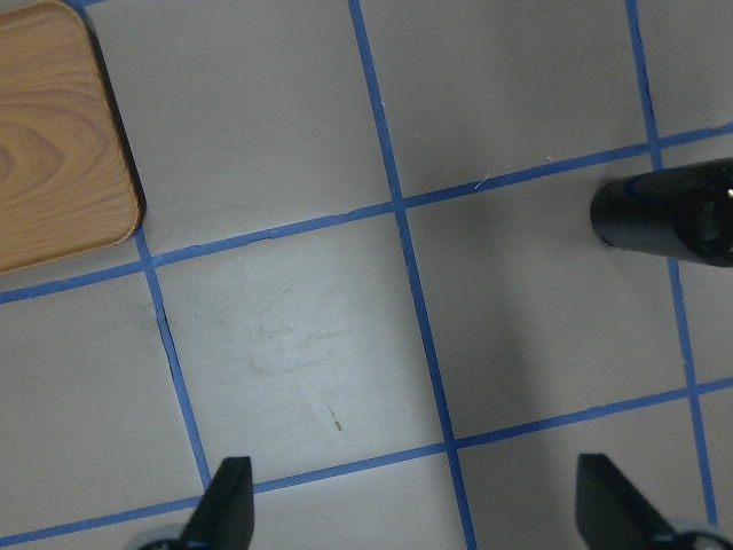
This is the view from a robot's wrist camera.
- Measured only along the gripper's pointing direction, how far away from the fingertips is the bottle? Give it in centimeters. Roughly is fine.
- 21 centimetres.
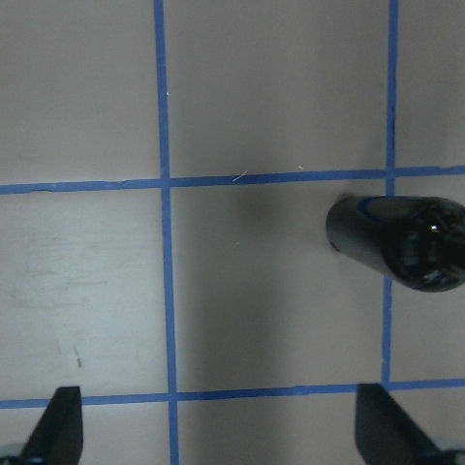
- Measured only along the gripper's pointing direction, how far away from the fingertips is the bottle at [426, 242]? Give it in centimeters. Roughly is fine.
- 16 centimetres.
